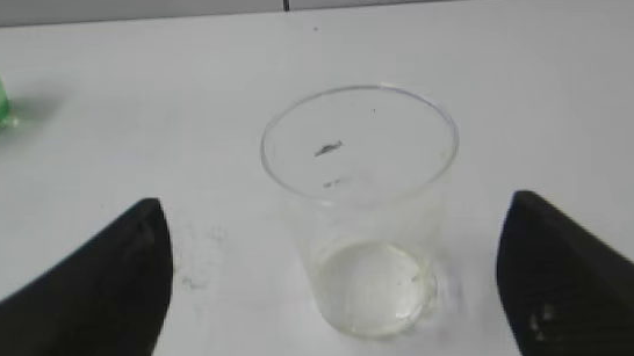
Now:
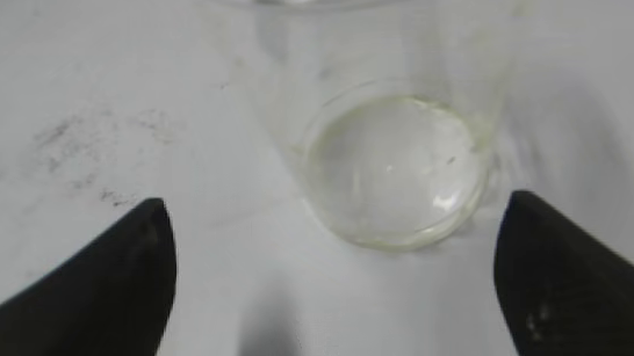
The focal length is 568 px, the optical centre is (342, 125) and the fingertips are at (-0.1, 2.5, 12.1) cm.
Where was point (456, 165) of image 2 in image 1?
[410, 289]
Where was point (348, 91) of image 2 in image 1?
[349, 236]
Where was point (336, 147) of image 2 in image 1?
[338, 268]
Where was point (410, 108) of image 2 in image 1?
[384, 249]
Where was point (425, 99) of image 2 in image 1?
[395, 245]
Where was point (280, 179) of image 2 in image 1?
[300, 284]
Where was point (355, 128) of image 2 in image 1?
[351, 258]
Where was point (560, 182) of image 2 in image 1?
[473, 311]
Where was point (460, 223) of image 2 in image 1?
[407, 326]
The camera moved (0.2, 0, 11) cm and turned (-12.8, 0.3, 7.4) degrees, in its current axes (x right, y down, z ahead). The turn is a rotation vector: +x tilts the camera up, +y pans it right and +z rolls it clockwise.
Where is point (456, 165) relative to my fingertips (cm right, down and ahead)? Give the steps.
Same point in image 1: (410, 289)
Lens distortion: small
Corrected for the turn = (410, 289) rotated by (12.8, -0.3, -7.4) degrees = (416, 149)
Parallax in x = 416 − 456 = -40 px
Pixels from centre = 416 − 342 = 74 px
Depth = (focal length × move right − pixels from centre × move ahead) / parallax = (568 × 0.2 − 74 × 11) / (-40) = (113.6 − 814) / (-40) = -700.4 / (-40) = 17.5 cm
Right of the camera = (x − centre x) × depth / focal length = (456 − 342) × 17.5 / 568 = 3.5 cm
Down from the camera = (y − centre y) × depth / focal length = (165 − 125) × 17.5 / 568 = 1.2 cm
Offset = (right, down, depth) − fingertips = (3.5, 1.2, 17.5) − (-0.1, 2.5, 12.1) = (3.6, -1.3, 5.4) cm
Between the fingers? no
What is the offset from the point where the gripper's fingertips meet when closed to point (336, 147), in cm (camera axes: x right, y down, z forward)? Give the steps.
Same point in image 1: (338, 268)
Lens distortion: small
Corrected for the turn = (338, 268) rotated by (12.8, -0.3, -7.4) degrees = (345, 138)
Parallax in x = 345 − 336 = 9 px, too small to triangulate
Depth ≈ 17.8 cm
Right of the camera = (x − centre x) × depth / focal length = (336 − 342) × 17.8 / 568 = -0.2 cm
Down from the camera = (y − centre y) × depth / focal length = (147 − 125) × 17.8 / 568 = 0.7 cm
Offset = (right, down, depth) − fingertips = (-0.2, 0.7, 17.8) − (-0.1, 2.5, 12.1) = (-0.1, -1.8, 5.7) cm
Between the fingers? no
